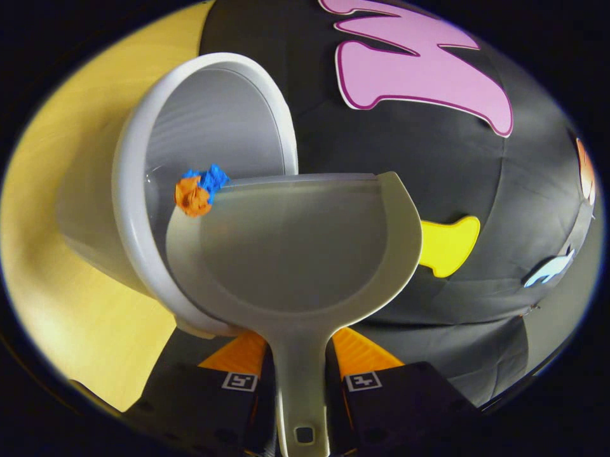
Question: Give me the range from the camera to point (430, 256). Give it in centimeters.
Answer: 33.9 centimeters

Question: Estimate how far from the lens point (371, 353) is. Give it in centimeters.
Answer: 8.5 centimeters

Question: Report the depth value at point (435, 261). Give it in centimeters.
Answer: 34.0 centimeters

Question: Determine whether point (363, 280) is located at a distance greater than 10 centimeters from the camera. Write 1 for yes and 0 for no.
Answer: 1

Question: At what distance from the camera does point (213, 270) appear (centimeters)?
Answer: 15.1 centimeters

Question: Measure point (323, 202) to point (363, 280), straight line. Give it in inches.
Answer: 3.1 inches

